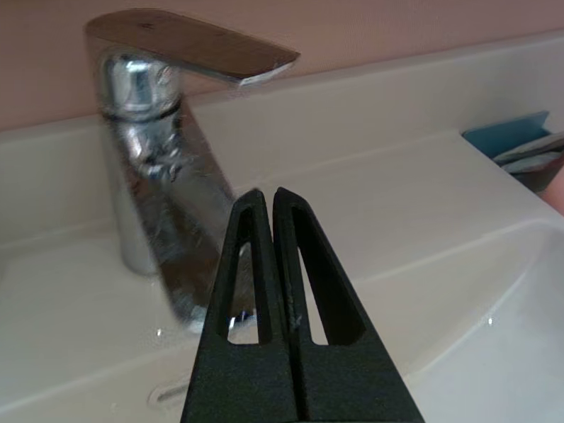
less depth (pixel (531, 147) vs pixel (100, 353)) - pixel (100, 353)
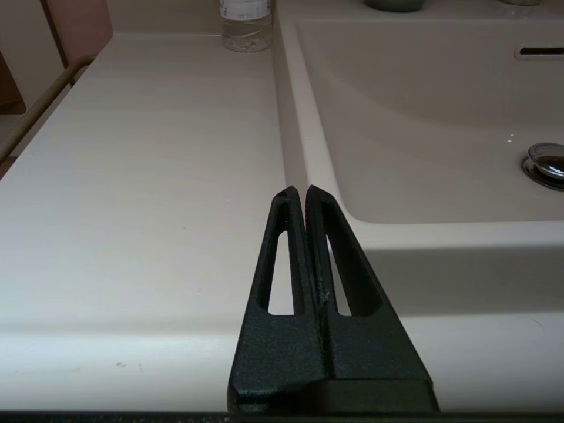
less depth (pixel (91, 378) vs pixel (208, 304)) - pixel (91, 378)
